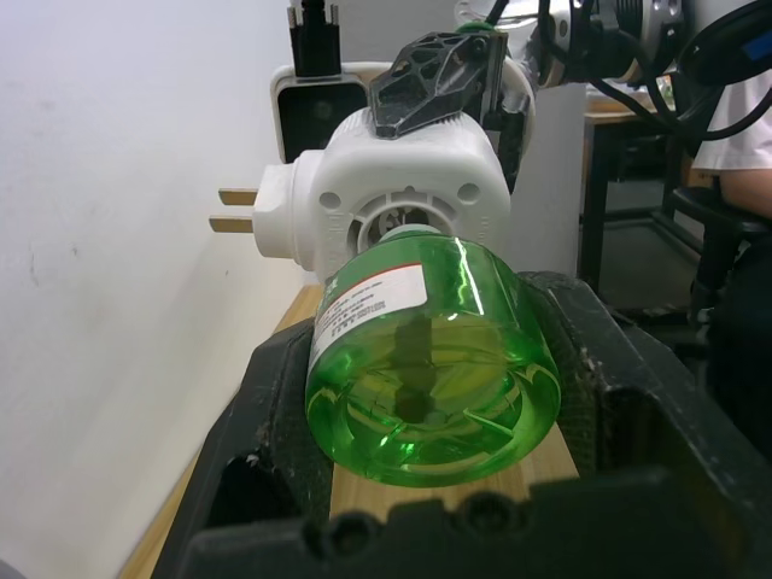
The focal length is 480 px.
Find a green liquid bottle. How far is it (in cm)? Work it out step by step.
Pixel: (432, 391)
Opposite edges: (310, 360), (551, 360)
Size in pixels = 551 - 310 = 241 px
Real size ≈ 3.8 cm
Distance = focal length * real size / size in pixels = 480 * 3.8 / 241 = 7.6 cm
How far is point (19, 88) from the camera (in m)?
0.227
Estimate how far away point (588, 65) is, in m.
0.290
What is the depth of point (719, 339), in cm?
93.1
